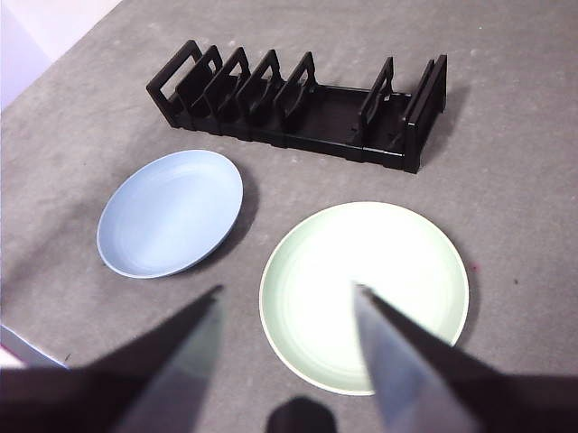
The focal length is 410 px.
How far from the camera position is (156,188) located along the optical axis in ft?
1.886

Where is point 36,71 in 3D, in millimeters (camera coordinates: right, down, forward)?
(-901, -499, 1417)

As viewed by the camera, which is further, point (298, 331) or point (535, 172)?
point (535, 172)

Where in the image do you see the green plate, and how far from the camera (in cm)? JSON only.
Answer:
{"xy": [343, 262], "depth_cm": 44.4}

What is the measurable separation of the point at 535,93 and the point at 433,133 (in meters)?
0.131

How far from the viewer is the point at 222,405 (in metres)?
0.389

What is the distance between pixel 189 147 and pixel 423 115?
35.0 centimetres

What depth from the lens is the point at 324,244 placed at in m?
0.463

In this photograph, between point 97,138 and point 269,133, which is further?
point 97,138

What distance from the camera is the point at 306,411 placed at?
0.351m

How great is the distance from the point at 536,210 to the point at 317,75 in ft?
1.237

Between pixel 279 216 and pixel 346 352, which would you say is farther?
pixel 279 216

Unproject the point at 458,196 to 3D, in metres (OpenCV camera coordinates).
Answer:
(0.180, -0.021, 0.453)

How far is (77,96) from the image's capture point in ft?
2.608

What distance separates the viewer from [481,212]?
43.4cm

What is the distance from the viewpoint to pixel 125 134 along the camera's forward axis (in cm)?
68.5

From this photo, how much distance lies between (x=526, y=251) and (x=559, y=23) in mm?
375

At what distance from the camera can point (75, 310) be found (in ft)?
1.634
